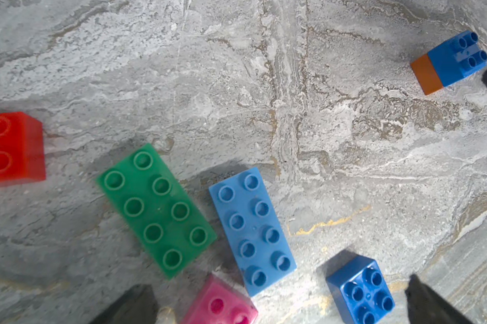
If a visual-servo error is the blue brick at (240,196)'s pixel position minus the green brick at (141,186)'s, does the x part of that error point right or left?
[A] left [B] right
B
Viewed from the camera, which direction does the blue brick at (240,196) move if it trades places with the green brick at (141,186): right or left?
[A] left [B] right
A
